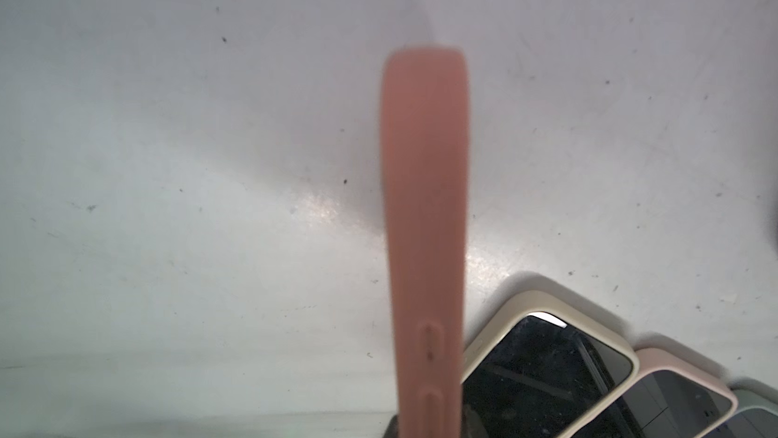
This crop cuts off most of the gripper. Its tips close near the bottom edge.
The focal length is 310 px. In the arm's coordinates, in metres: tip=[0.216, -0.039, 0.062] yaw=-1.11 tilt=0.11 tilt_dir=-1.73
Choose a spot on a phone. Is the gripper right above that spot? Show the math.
Phone: at (764, 432)
Spot straight below the gripper: (412, 307)
Offset right in the picture ~ 0.211 m
Offset up in the picture ~ -0.098 m
Picture right, in the arm's axes = (cos(yaw), sin(yaw)) = (cos(-1.11), sin(-1.11)) = (0.445, -0.896)
Picture up, in the arm's axes = (-sin(yaw), cos(yaw)) = (0.896, 0.445)
Move = offset right * picture right + offset up * picture up = 0.211 * (0.445, -0.896) + (-0.098) * (0.896, 0.445) = (0.006, -0.233) m
New position = tip + move = (0.216, -0.039) + (0.006, -0.233) = (0.222, -0.272) m
Length of the move = sqrt(0.006**2 + (-0.233)**2) = 0.233 m
Lined up (within 0.02 m)? 0.233 >= 0.02, so no
